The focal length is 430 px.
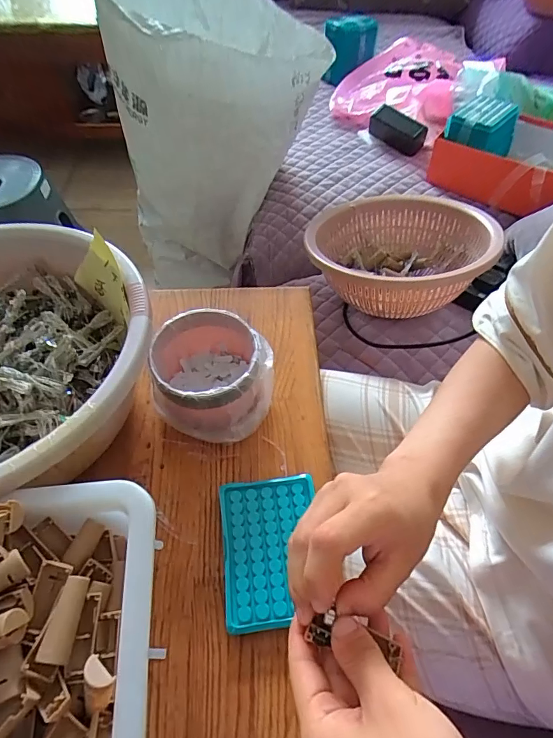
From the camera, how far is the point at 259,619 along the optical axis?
37.1 centimetres

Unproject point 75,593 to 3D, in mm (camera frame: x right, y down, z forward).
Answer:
(-133, 149, 285)

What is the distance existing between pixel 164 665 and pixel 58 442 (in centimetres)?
21.0

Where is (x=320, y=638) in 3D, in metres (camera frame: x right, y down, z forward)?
(0.023, 0.144, 0.230)

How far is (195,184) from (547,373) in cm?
72.3

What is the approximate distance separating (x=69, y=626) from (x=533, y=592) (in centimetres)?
36.0

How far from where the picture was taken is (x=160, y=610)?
0.386 meters

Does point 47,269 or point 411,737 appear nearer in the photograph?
point 411,737

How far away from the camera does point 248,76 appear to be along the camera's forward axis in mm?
690

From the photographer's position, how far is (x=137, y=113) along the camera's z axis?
0.813 m

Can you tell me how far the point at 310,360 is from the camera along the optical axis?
54.6 cm

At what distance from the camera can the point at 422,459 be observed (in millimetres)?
295

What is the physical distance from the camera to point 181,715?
1.128ft

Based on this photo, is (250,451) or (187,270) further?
(187,270)

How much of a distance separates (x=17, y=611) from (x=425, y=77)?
1.222m

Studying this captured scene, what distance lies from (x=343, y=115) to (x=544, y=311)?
89.2cm

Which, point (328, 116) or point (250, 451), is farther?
point (328, 116)

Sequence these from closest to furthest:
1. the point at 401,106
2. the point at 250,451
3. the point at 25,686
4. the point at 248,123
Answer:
the point at 25,686, the point at 250,451, the point at 248,123, the point at 401,106

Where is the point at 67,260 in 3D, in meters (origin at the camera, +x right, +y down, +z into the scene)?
(-0.245, -0.127, 0.505)

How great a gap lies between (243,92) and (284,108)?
0.251 feet

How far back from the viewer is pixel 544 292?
320mm

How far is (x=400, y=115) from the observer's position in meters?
0.950

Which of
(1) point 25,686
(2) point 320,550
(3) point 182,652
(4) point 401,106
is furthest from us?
(4) point 401,106
